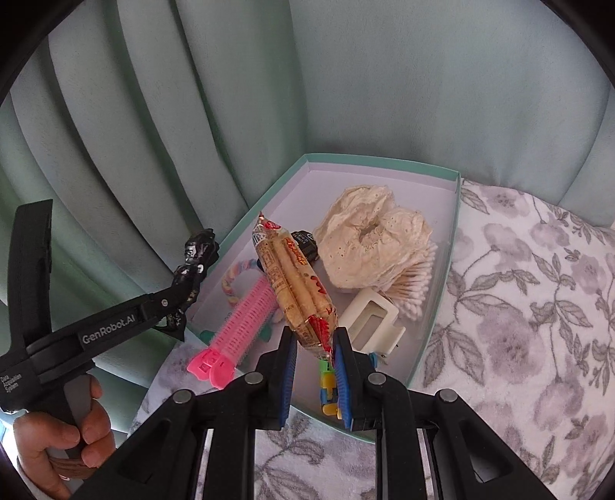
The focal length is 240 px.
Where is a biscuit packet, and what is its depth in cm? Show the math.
Position in the image: (292, 285)
Opposite edges: (276, 296), (317, 277)
Size in the image = √((317 − 276)² + (296 − 277)²) = 45 px
Real size ≈ 2.3 cm
Distance = focal length × real size / size in the image = 240 × 2.3 / 45 = 12.3 cm
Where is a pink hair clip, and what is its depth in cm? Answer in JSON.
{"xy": [238, 335], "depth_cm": 16.0}
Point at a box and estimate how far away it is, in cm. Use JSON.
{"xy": [454, 215], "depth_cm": 20.6}
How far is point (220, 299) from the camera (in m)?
0.221
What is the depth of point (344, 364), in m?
0.088
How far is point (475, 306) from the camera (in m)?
0.151
